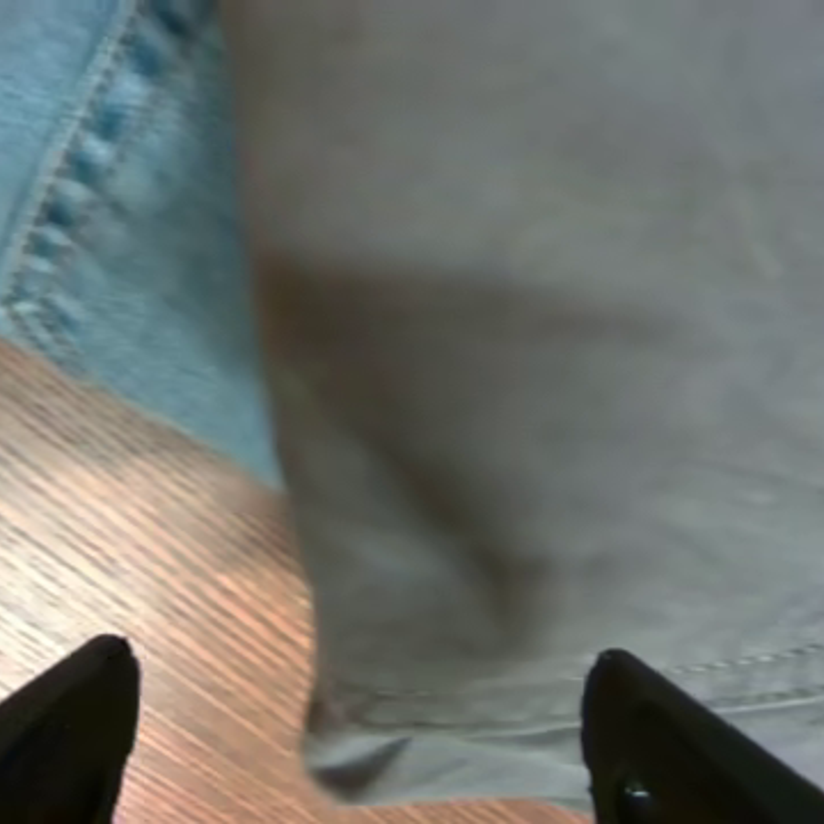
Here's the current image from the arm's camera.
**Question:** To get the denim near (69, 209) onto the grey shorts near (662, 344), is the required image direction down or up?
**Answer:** Down.

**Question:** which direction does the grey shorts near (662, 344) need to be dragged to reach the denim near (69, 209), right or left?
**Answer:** Left.

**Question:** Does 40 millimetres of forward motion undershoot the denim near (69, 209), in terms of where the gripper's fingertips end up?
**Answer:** Yes.

